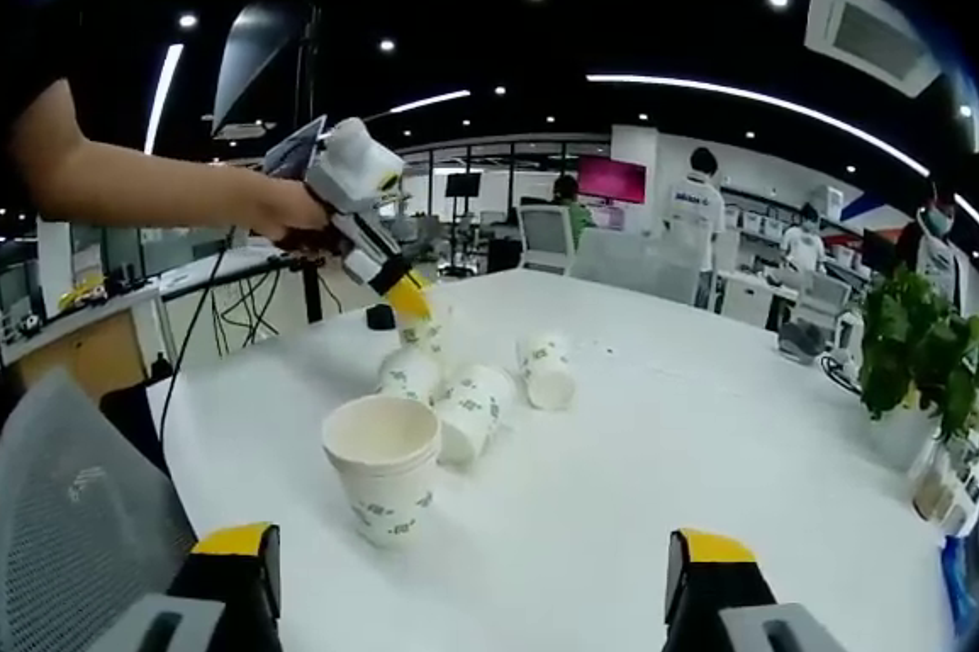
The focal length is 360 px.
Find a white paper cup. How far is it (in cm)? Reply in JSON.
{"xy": [475, 403], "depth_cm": 30.9}
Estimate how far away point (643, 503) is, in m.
0.27
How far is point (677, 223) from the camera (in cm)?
194.9
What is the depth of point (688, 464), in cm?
31.1
